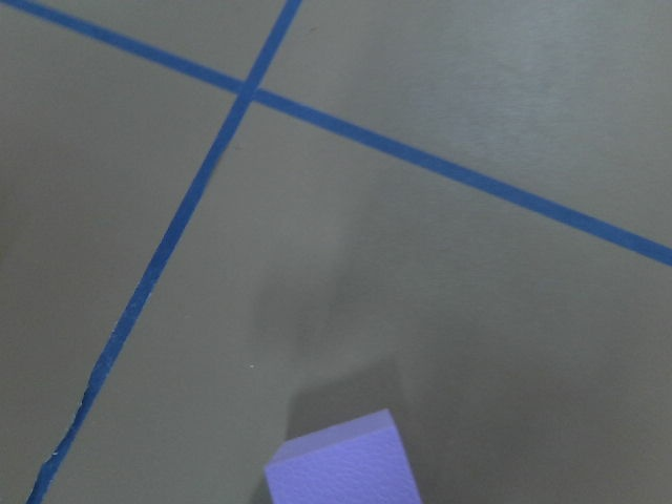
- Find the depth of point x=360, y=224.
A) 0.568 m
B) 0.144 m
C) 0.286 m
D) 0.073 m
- C)
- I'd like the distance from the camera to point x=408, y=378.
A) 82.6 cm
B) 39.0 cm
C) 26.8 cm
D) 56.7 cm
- C)
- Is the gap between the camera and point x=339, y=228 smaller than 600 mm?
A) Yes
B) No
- A)
